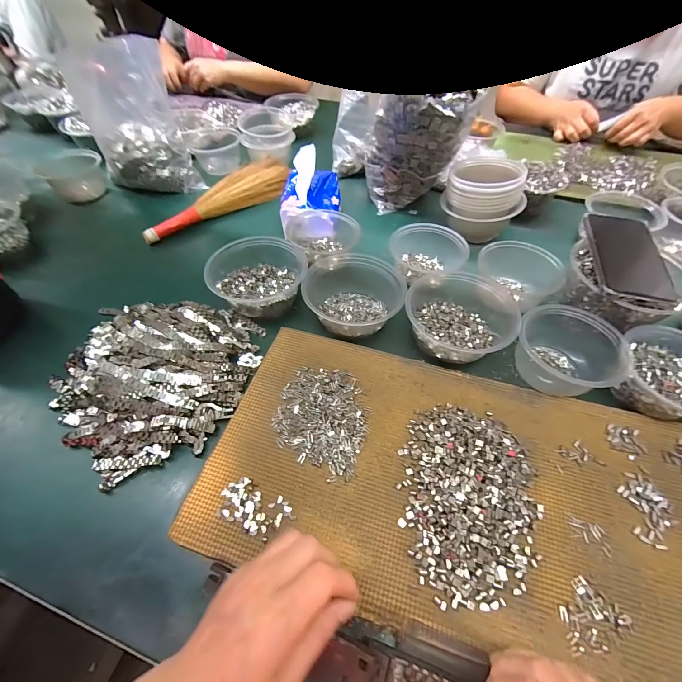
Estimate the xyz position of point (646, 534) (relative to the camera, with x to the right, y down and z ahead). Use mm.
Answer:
(279, 178, 284)

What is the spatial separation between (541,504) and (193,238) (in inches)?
25.78

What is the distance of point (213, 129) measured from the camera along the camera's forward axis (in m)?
0.75

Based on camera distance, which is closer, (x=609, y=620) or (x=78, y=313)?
(x=609, y=620)

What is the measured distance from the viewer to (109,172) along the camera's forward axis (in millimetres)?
634

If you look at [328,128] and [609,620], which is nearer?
[609,620]

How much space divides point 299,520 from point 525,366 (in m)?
0.33

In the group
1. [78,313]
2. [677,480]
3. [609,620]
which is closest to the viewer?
[609,620]

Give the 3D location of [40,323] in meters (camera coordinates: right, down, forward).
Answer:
(-0.446, -0.025, 0.464)

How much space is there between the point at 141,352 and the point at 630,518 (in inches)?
20.40

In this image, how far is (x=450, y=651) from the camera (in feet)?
0.77

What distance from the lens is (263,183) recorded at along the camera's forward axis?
2.046ft

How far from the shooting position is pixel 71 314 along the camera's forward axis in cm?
50.3

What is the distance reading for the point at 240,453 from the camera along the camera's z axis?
0.33 meters

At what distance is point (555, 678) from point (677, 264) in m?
0.47

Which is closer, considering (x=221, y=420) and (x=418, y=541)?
(x=418, y=541)

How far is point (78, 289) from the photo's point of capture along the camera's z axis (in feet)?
1.73

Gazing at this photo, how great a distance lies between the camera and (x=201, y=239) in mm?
600

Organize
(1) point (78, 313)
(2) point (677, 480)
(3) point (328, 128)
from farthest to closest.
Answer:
1. (3) point (328, 128)
2. (1) point (78, 313)
3. (2) point (677, 480)

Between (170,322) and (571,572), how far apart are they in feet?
1.56

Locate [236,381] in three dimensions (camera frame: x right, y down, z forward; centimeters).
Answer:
(-12.7, 5.0, 37.8)

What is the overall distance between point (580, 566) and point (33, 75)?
147.8 cm

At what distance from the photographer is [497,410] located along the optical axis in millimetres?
366
